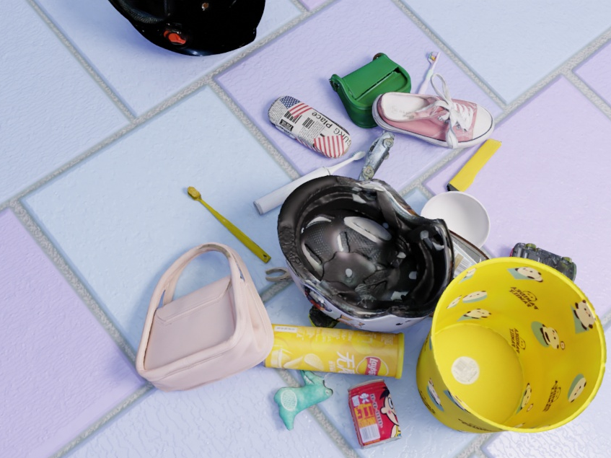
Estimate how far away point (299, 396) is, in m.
1.016
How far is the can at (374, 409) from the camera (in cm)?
101.1
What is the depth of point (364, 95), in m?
1.181
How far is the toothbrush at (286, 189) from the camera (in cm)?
115.6
